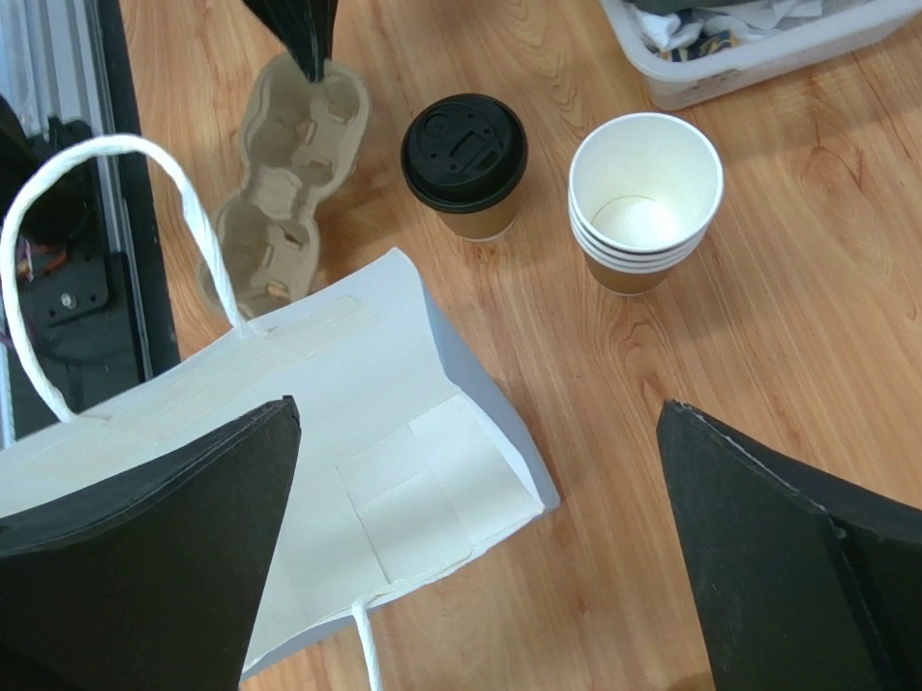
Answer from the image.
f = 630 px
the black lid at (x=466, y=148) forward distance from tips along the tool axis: 0.291 m
